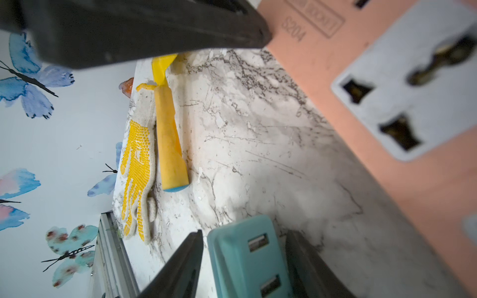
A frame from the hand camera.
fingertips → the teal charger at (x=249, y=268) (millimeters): 14
